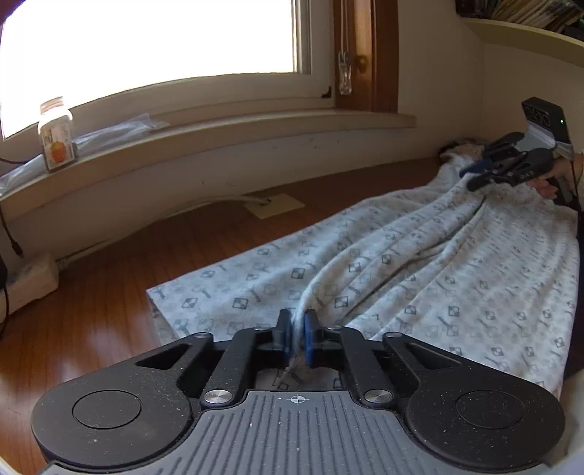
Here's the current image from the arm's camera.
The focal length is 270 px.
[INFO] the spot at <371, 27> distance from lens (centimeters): 37
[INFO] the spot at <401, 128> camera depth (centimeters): 49
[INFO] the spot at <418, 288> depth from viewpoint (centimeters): 19
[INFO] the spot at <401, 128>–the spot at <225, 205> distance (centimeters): 38
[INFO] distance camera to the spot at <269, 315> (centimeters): 17
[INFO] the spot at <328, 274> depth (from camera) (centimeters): 19
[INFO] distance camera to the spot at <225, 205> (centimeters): 37
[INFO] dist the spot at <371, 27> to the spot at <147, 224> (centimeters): 51
